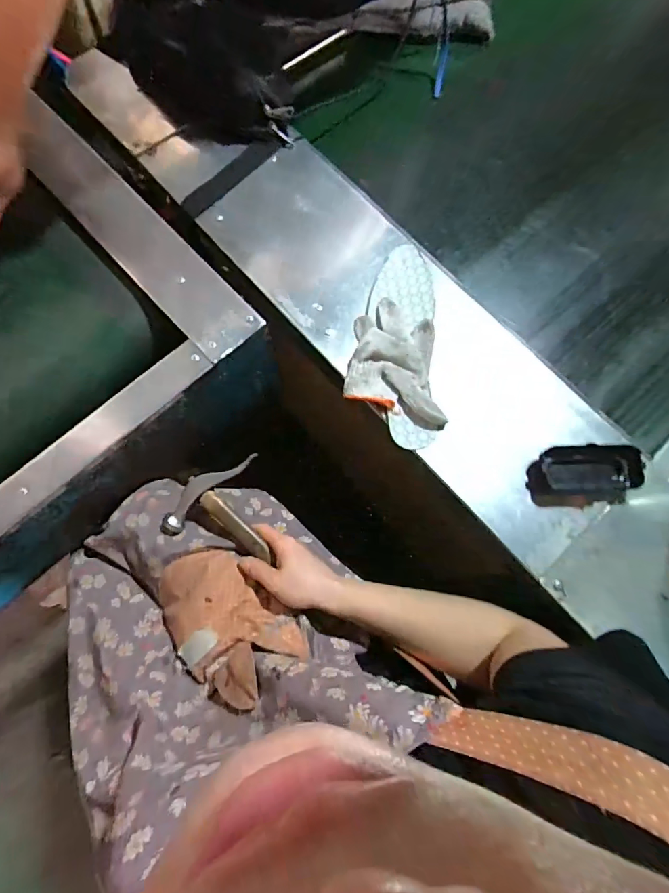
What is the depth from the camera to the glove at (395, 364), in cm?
54.0
